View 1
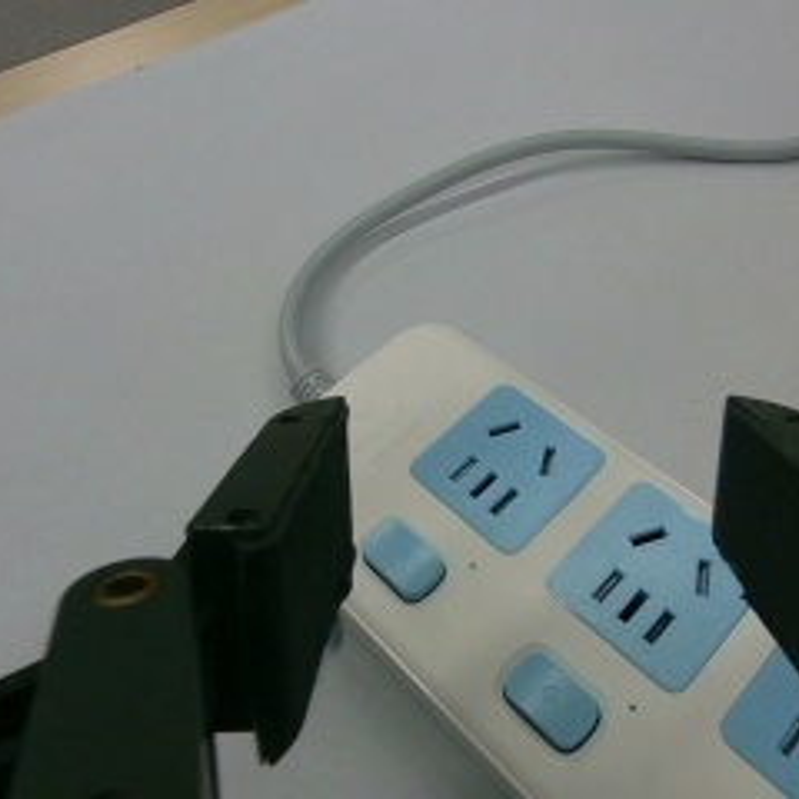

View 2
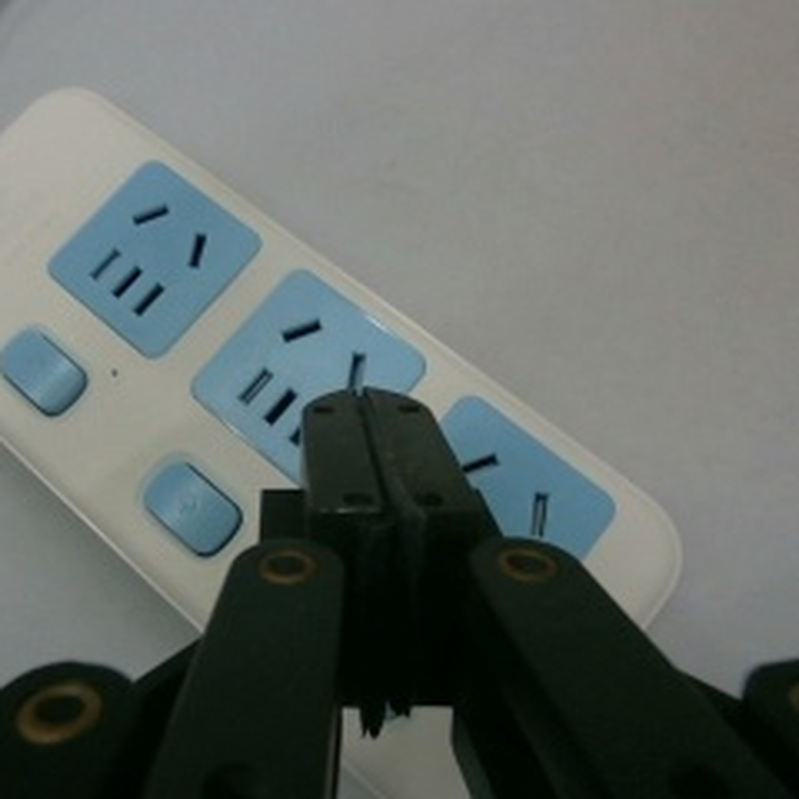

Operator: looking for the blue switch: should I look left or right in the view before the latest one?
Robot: right
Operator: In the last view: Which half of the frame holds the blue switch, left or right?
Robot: left
